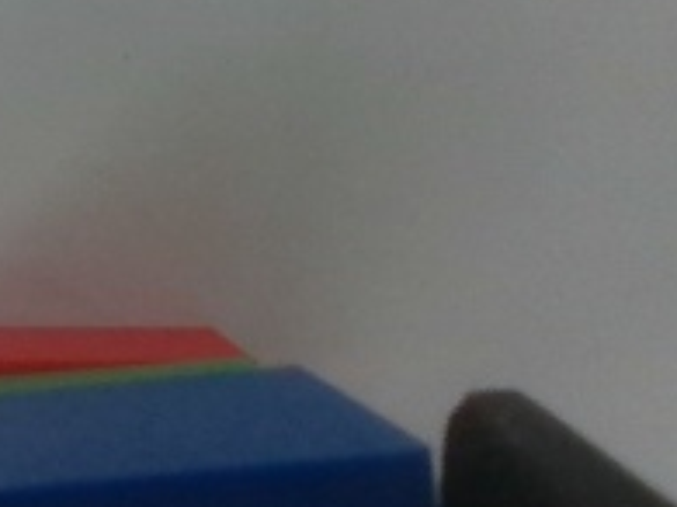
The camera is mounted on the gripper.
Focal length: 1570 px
estimated depth of the surface at (x=310, y=352): 259 mm
the surface at (x=432, y=251) depth (from camera): 262 mm
depth reading for the surface at (x=341, y=12): 259 mm
